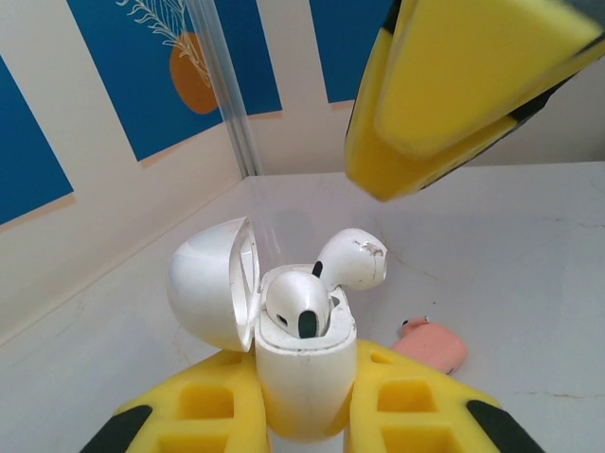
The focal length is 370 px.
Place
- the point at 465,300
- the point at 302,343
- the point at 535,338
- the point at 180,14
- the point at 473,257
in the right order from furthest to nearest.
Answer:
the point at 180,14 > the point at 473,257 > the point at 465,300 > the point at 535,338 > the point at 302,343

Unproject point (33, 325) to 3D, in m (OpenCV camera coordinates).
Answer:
(-0.355, 0.131, 0.488)

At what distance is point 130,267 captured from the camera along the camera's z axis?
0.580 meters

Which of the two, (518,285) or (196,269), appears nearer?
(196,269)

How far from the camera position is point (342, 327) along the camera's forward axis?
77 millimetres

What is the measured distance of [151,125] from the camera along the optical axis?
681 mm

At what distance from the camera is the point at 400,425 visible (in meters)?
0.064

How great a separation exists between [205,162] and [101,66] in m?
0.264

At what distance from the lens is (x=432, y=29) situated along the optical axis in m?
0.074

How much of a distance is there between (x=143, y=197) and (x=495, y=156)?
0.631m

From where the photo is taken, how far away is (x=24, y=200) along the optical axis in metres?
0.507

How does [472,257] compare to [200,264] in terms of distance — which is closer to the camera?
[200,264]

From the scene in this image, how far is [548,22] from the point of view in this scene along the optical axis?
0.067 m

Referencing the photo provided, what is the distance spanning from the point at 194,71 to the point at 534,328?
0.741 meters

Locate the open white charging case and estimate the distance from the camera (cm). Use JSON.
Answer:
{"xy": [305, 368], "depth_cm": 7.1}

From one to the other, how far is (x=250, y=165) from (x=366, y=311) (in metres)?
0.603

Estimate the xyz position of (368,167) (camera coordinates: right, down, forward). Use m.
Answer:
(0.020, -0.017, 0.110)

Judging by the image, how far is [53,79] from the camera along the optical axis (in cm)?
53.4
